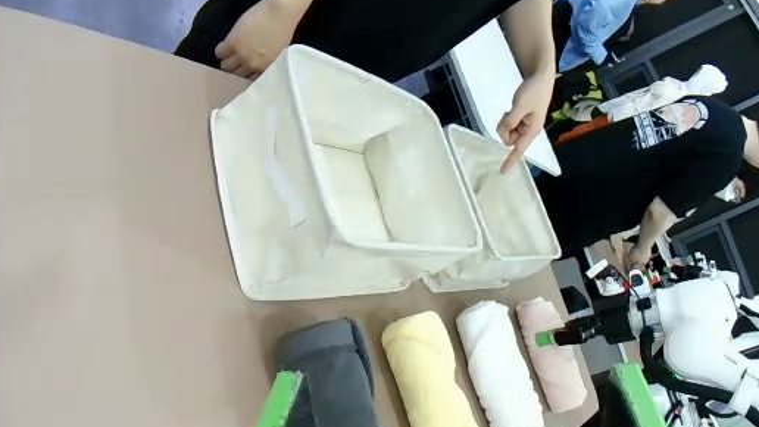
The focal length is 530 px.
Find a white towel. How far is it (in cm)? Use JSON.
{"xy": [500, 376], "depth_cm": 73.5}
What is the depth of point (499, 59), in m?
1.714
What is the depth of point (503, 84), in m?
1.624
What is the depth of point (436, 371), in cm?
58.6
